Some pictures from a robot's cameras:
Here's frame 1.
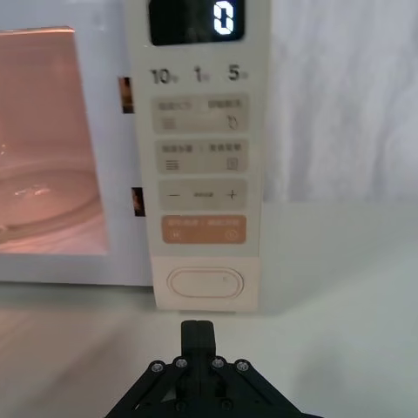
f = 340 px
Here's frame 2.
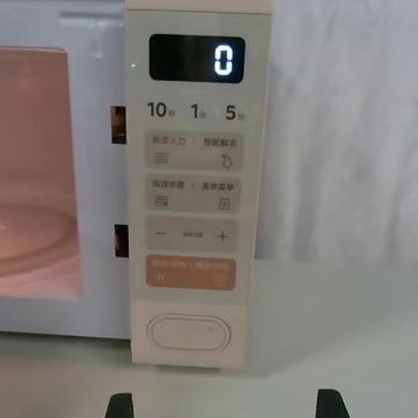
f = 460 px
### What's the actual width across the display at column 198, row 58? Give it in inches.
about 0.9 in

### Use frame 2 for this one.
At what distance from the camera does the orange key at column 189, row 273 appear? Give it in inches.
about 12.0 in

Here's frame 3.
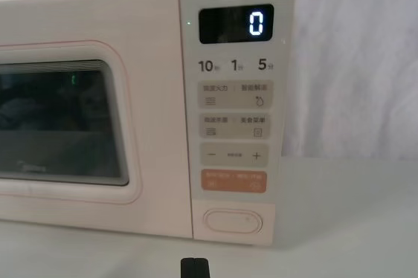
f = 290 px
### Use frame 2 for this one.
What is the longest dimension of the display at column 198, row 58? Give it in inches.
about 2.1 in

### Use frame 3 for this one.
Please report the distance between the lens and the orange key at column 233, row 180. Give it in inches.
about 10.5 in

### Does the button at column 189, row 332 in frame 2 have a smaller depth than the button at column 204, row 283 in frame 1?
no

